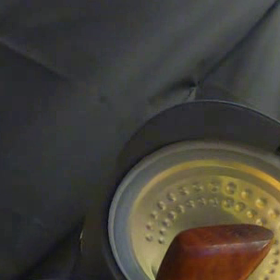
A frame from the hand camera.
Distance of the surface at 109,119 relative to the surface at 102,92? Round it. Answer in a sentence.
The surface at 102,92 and the surface at 109,119 are 8 centimetres apart.
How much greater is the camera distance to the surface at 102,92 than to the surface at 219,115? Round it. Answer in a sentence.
The distance from the camera to the surface at 102,92 exceeds that to the surface at 219,115 by 54 centimetres.
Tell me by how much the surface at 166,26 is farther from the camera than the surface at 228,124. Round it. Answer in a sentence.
Along the optical axis, the surface at 166,26 is offset behind the surface at 228,124 by 56 centimetres.
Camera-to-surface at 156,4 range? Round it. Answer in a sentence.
Measured from the camera, the surface at 156,4 is 70 centimetres away.
